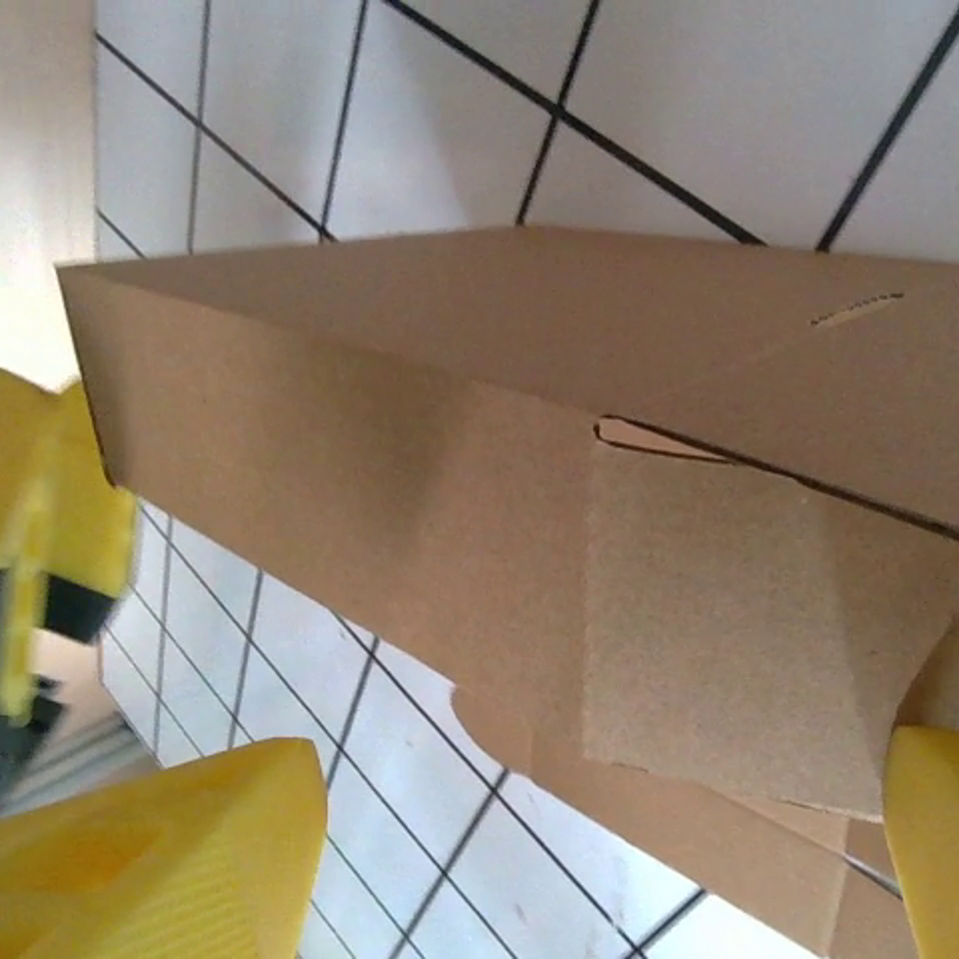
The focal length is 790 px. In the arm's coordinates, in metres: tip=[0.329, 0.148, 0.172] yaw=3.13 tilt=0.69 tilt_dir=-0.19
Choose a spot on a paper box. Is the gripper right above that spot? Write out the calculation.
Paper box: at (380, 418)
Spot straight below the gripper: (674, 714)
Error right in the image ≈ -0.050 m
Error up in the image ≈ 0.034 m
Image right, in the arm's axes = (cos(yaw), sin(yaw)) = (cos(3.13), sin(3.13)) = (-1.000, 0.012)
Image up, in the arm's axes = (-sin(yaw), cos(yaw)) = (-0.012, -1.000)
Move = error right × image right + error up × image up = -0.050 × (-1.000, 0.012) + 0.034 × (-0.012, -1.000) = (0.050, -0.035) m
New position = tip + move = (0.329, 0.148) + (0.050, -0.035) = (0.379, 0.113) m
Length of the move = √(0.050² + (-0.035)²) = 0.061 m
Lined up (within 0.02 m)? 0.061 ≥ 0.02, so no
